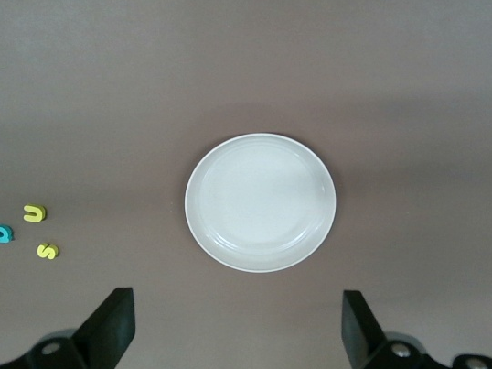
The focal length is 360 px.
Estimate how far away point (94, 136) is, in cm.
45.4
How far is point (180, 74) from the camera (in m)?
0.43
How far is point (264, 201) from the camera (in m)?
0.48
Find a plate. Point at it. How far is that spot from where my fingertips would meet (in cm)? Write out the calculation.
Where the fingertips would meet: pixel (241, 298), depth ≈ 16.4 cm
Plate: pixel (261, 192), depth ≈ 47.8 cm
Forward = object depth − fingertip depth = 47.8 − 16.4 = 31.4 cm
Right of the fingertips ≈ 0.6 cm
Down from the fingertips ≈ -2.8 cm
Distance = √(forward² + right² + down²) = √(31.4² + 0.6² + (-2.8)²) = 31.5 cm
